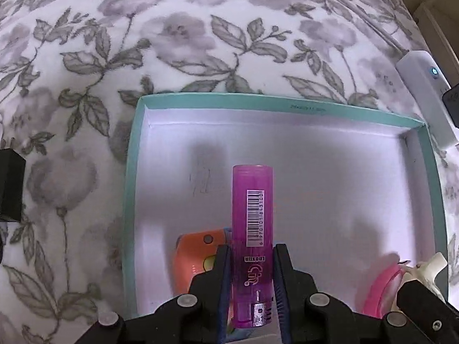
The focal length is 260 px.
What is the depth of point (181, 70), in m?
0.185
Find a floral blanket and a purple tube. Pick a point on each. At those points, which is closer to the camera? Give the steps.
Floral blanket: pixel (63, 53), depth: about 17.0 cm
Purple tube: pixel (250, 181), depth: about 11.7 cm
Depths: 11.7 < 17.0
Closer to the camera: purple tube
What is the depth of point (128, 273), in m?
0.123
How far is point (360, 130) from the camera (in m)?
0.195
